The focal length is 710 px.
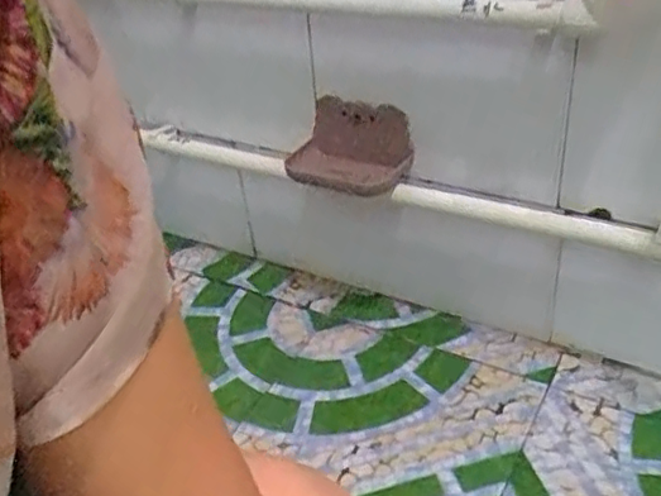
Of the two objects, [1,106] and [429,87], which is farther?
[429,87]

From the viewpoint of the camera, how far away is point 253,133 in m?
0.892

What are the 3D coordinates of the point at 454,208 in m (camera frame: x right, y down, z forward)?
(0.134, -0.043, 0.770)

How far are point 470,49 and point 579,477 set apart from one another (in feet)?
1.477

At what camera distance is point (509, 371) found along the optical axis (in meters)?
0.836

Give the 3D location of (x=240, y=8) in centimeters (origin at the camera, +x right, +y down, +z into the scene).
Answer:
(-10.5, -28.0, 83.2)

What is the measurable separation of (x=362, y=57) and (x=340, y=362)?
369mm

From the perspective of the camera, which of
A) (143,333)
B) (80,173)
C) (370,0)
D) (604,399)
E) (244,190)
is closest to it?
(80,173)

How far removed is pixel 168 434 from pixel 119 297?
0.071 metres

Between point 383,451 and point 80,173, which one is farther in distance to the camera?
point 383,451

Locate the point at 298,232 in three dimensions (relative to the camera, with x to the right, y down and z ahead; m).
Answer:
(-0.045, -0.022, 1.010)

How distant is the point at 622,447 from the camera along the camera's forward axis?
0.734 metres

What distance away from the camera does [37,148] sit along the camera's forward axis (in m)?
0.183

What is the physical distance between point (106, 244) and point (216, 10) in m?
0.714

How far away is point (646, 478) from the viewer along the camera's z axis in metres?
0.717

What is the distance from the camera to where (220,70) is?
2.874 feet

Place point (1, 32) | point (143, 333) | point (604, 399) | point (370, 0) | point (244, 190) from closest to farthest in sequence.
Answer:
point (1, 32) < point (143, 333) < point (370, 0) < point (604, 399) < point (244, 190)

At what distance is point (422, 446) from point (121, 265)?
0.609m

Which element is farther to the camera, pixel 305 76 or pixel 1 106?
pixel 305 76

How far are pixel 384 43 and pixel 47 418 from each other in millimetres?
657

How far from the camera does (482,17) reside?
0.656 m

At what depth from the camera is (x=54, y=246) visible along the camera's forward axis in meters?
0.191

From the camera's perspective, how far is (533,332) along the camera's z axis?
2.908 ft
